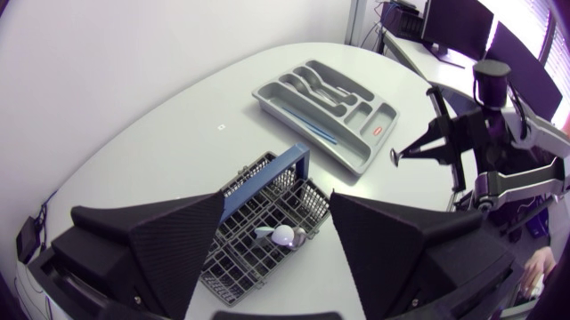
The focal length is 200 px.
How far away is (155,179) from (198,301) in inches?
12.35

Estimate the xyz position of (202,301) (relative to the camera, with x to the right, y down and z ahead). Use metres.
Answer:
(-0.142, 0.300, 0.281)

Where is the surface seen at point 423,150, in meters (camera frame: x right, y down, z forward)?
(0.212, 0.008, 0.236)

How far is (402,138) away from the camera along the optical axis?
51.1 cm

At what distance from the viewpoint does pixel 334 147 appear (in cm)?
49.4

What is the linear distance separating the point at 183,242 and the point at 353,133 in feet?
1.53

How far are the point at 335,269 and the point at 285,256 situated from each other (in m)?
0.16

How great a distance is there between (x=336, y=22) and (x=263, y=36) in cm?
58.2

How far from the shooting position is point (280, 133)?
20.71 inches

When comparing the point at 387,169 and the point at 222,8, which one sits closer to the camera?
the point at 387,169

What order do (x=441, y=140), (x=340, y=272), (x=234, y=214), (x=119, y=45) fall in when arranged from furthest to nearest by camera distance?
(x=441, y=140), (x=119, y=45), (x=340, y=272), (x=234, y=214)

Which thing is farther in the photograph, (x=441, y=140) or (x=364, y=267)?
(x=441, y=140)

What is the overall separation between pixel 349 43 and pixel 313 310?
1.06m

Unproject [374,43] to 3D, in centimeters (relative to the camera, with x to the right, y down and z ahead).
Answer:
(78.3, -81.9, 133.4)

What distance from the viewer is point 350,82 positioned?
596 millimetres

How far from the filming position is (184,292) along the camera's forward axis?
61 millimetres

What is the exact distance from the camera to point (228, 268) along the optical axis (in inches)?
9.27

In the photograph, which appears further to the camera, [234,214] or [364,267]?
[234,214]

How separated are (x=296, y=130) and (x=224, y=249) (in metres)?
0.35

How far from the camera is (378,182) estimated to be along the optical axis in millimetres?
432

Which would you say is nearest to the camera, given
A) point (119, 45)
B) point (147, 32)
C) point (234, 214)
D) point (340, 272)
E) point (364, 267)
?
point (364, 267)

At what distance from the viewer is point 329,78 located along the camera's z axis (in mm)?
644

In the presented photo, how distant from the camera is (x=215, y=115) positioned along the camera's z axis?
1.884ft
